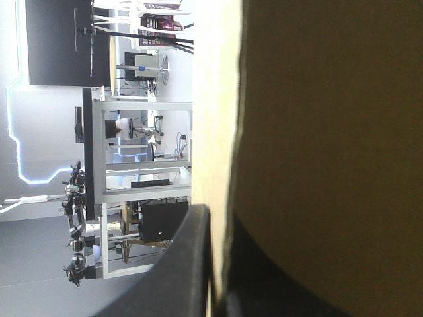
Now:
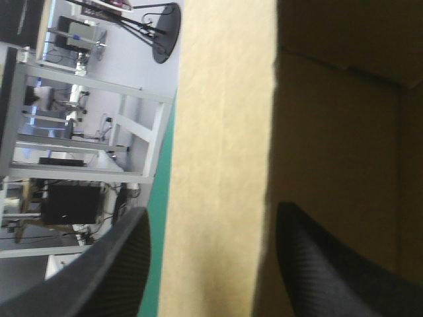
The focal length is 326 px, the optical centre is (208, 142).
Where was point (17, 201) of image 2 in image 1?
[119, 224]
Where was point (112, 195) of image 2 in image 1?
hidden
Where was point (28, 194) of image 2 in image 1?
[126, 217]
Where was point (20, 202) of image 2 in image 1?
[122, 225]
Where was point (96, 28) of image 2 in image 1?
[158, 55]
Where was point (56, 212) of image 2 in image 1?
[152, 230]
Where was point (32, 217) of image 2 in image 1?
[134, 237]
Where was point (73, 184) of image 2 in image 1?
[163, 202]
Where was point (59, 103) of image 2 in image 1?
[138, 130]
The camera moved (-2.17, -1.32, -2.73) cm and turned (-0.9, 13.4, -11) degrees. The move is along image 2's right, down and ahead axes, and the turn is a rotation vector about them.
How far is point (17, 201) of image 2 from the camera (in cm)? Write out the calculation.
Match in image 1: (119, 224)
Lens distortion: small
Without the rotation = (119, 224) rotated by (0.9, -13.4, 11) degrees = (15, 199)
Disparity in x = 15 − 17 = -2 px, too small to triangulate
Estimated depth ≈ 270.9 cm
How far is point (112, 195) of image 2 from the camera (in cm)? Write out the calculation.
Match in image 1: hidden, so can't triangulate
Estimated depth ≈ 265.8 cm
